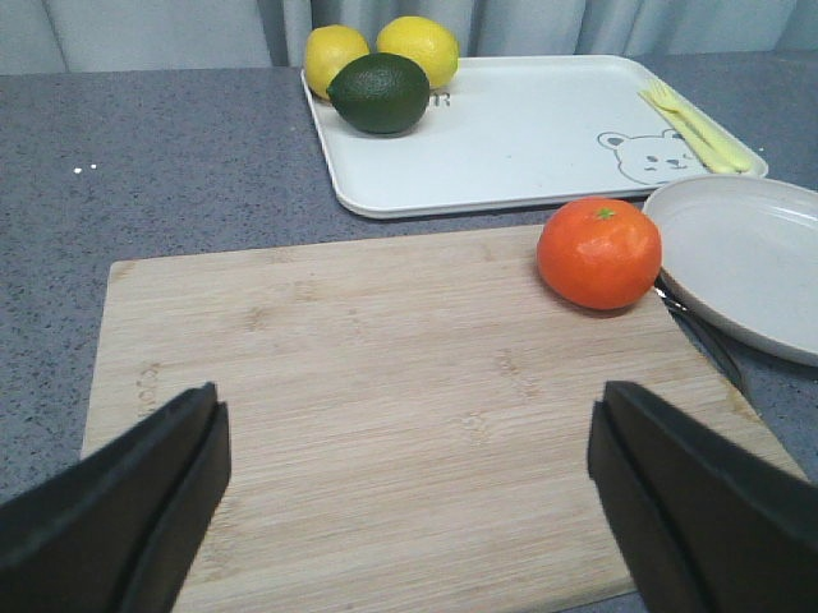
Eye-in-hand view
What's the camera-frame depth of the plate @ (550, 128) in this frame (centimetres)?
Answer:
I'd say 59.2 cm.
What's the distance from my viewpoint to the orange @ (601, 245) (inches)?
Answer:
I'd estimate 13.9 in.
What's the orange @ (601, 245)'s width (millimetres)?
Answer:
Best guess: 69 mm.
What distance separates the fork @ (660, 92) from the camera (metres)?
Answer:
The fork @ (660, 92) sits about 0.654 m away.
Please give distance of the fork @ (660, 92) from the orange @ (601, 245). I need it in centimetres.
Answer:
Straight line: 37.9 cm.
